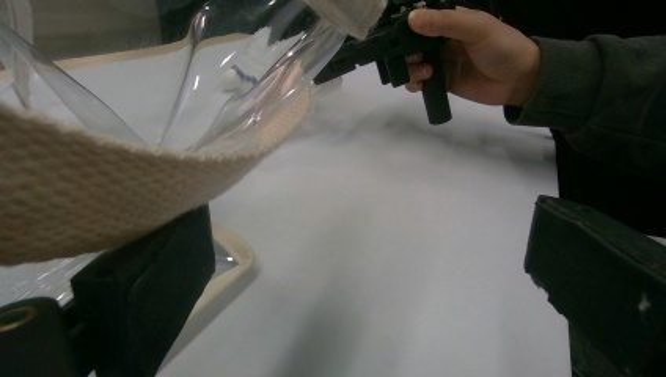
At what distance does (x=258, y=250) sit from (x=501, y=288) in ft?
0.476

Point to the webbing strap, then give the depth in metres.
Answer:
[102, 189], 0.049 metres

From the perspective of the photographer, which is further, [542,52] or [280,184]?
[542,52]

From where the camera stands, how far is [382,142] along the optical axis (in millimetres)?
331

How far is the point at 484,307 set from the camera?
7.40 inches

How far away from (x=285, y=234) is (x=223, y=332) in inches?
2.76

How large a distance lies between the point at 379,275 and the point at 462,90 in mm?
228

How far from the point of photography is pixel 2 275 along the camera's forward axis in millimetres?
160

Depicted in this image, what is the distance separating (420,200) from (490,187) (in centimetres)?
7.8

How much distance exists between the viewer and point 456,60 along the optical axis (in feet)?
1.067

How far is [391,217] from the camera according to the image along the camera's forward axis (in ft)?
0.788

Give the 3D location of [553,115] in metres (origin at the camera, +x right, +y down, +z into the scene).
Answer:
(0.197, -0.066, 0.303)

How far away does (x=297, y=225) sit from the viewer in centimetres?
21.8

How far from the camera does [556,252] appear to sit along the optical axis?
3.17 inches

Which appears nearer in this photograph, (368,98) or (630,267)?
(630,267)

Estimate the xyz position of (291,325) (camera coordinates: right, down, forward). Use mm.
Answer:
(-20, 65, 161)

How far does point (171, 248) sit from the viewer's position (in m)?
0.064

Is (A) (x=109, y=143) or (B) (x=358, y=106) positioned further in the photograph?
(B) (x=358, y=106)
